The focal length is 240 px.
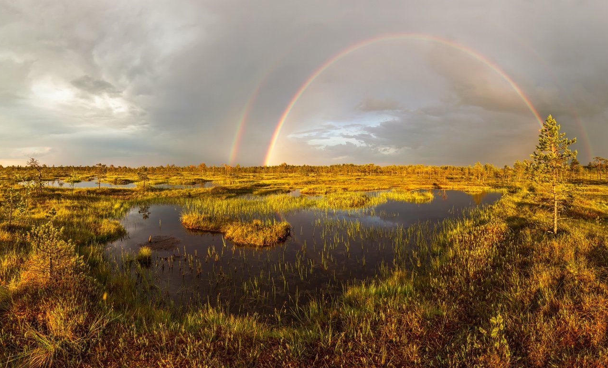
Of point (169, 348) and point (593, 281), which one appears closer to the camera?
point (169, 348)

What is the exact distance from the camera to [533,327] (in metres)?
6.18

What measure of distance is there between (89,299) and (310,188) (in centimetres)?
4715

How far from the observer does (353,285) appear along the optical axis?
11.7m

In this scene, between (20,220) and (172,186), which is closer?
(20,220)

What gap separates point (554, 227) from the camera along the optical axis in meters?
15.9

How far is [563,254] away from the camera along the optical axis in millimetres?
11883

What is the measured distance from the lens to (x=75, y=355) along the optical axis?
524 cm

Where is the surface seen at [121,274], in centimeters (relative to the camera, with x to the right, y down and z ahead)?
(-900, 449, 1188)

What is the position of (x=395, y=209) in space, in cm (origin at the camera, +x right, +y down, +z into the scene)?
(1263, 369, 3307)

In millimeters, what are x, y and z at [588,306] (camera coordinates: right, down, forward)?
(7945, 3439, 6621)

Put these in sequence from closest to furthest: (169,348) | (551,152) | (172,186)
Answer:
(169,348) → (551,152) → (172,186)

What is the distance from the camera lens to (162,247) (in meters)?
17.5

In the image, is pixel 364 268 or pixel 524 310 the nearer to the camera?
pixel 524 310

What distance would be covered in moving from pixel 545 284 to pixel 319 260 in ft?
33.7

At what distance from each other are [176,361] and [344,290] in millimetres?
7792

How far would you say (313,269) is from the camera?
548 inches

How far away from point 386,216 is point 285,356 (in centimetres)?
2478

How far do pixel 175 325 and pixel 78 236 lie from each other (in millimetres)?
15351

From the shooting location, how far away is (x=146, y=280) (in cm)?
1206

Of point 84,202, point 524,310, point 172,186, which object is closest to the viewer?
point 524,310

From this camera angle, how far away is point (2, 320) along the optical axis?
627 cm

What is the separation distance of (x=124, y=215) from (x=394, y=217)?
30.9m
